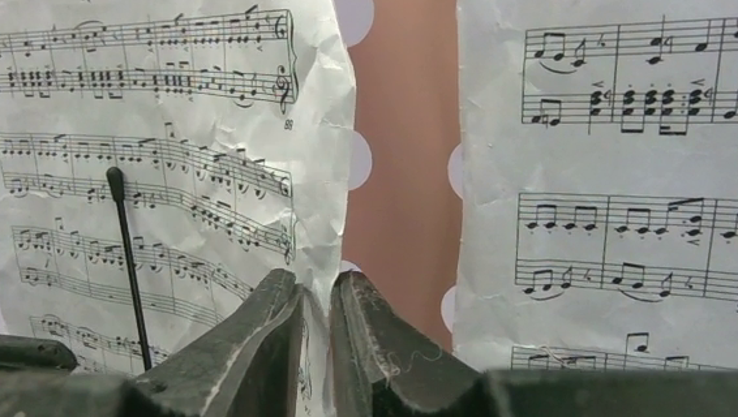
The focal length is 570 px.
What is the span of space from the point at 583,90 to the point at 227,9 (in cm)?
9.9

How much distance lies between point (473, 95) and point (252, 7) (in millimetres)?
65

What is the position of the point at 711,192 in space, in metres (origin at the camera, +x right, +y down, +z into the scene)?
(0.080, -0.004, 0.139)

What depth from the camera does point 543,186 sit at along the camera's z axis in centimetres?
15.3

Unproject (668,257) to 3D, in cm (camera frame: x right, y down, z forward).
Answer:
(7.4, 1.2, 14.6)

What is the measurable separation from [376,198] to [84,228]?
0.420ft

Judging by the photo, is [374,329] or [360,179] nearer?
[374,329]

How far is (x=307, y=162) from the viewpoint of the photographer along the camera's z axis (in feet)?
0.50

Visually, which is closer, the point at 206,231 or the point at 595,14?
the point at 595,14

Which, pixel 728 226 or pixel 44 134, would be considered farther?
pixel 44 134

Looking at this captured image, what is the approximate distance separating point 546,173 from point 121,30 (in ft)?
0.48

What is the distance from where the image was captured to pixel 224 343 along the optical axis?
90 millimetres

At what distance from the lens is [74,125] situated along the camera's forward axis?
213mm

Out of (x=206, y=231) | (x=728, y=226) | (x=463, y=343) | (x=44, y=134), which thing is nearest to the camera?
(x=728, y=226)

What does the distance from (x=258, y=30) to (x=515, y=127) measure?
7.4cm

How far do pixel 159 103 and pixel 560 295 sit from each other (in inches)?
5.53

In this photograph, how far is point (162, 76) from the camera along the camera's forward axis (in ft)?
0.61

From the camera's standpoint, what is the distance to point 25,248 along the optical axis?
9.55 inches

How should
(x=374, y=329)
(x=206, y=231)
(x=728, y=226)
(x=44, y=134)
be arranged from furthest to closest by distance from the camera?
(x=44, y=134) → (x=206, y=231) → (x=728, y=226) → (x=374, y=329)

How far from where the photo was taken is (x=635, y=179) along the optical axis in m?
0.15

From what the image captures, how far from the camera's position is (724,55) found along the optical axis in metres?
0.13

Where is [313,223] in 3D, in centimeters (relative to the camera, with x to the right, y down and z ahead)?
(-1.5, 0.4, 15.1)

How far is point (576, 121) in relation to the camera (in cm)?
14.8
